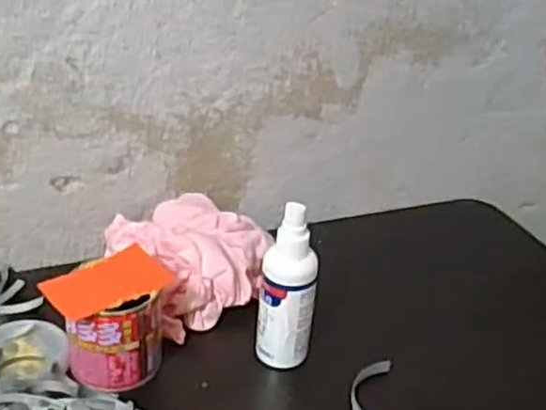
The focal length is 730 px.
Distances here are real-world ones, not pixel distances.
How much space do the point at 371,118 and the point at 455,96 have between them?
0.097m

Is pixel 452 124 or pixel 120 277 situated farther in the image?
pixel 452 124

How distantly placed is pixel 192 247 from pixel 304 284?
107 millimetres

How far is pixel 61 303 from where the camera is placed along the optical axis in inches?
19.05

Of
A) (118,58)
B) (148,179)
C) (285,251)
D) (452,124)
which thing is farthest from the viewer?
(452,124)

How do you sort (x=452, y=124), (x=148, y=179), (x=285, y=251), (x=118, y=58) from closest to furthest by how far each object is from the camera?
(x=285, y=251) → (x=118, y=58) → (x=148, y=179) → (x=452, y=124)

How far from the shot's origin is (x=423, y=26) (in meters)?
0.678

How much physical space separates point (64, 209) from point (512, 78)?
0.461 metres

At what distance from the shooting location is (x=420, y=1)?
0.662 m

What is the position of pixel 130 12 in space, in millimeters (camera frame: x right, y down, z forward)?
(-110, -147, 564)

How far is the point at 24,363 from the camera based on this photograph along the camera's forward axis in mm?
510

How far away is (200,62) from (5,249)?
0.227m

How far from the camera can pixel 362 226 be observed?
741mm

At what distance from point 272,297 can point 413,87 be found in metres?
0.294

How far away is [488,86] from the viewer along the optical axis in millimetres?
741

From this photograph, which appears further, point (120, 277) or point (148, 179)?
point (148, 179)

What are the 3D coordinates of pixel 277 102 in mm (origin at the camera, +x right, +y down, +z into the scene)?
(4, -92, 655)

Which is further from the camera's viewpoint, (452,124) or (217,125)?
(452,124)

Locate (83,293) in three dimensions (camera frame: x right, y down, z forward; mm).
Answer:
(-127, 59, 492)

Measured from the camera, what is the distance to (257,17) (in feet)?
1.995

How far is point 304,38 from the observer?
0.635 m

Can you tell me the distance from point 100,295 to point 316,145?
10.92 inches

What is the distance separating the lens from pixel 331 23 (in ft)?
2.093
